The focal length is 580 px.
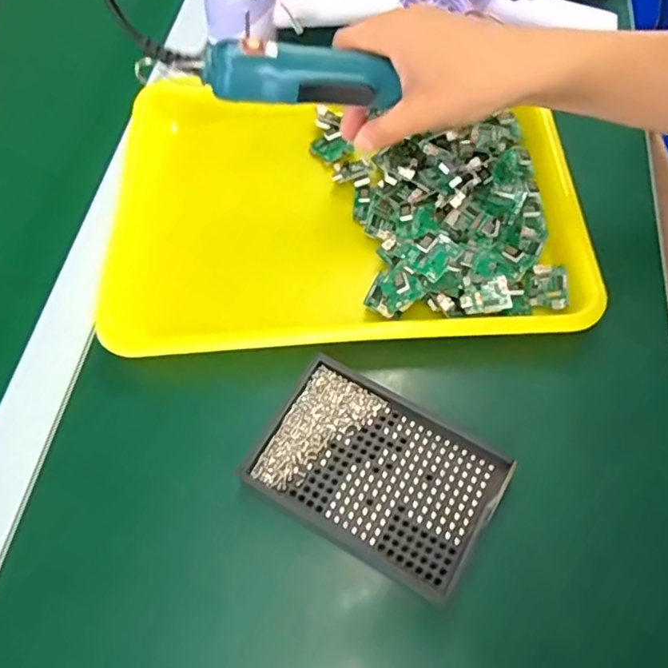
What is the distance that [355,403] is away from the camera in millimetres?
363

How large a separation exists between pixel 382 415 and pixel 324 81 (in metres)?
0.21

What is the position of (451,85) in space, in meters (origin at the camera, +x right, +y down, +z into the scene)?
(0.072, -0.152, 0.344)

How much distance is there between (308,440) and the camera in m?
0.35

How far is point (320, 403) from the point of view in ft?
1.19

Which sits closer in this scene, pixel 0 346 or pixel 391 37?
pixel 391 37

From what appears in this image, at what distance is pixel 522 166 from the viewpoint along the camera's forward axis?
44.2cm

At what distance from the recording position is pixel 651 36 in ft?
1.04

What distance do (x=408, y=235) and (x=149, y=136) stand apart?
0.21 meters

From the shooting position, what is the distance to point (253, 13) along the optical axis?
1.578 feet

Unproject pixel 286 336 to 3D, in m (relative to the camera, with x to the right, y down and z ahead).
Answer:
(-0.029, 0.001, 0.372)

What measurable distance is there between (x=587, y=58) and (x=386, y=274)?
18.0 centimetres

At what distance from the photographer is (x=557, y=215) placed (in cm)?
41.7

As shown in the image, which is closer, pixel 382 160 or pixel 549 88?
pixel 549 88

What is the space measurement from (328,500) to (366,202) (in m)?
0.22

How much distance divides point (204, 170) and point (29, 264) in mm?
759

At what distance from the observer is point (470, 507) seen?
1.095 ft

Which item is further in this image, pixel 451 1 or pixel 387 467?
pixel 451 1

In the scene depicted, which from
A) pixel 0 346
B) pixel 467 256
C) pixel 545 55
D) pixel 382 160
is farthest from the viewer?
pixel 0 346

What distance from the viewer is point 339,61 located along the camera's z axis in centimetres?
35.3

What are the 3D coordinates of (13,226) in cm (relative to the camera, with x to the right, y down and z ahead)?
(-56.0, -19.0, 105.0)

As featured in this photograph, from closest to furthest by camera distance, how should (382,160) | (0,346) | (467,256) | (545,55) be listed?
(545,55) → (467,256) → (382,160) → (0,346)
